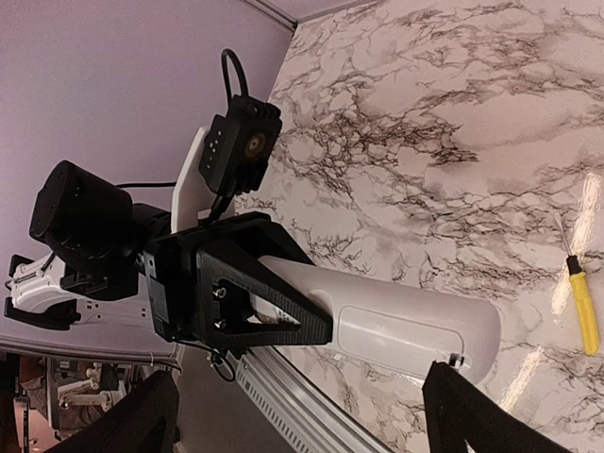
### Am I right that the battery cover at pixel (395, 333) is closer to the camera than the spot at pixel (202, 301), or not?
Yep

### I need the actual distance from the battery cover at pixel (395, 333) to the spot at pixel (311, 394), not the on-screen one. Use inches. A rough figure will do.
16 in

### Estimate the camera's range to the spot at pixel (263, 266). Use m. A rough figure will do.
0.17 m

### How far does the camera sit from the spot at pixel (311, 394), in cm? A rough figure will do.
47 cm

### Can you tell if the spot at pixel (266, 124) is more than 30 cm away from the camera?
Nope

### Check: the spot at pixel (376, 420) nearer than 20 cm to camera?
Nope

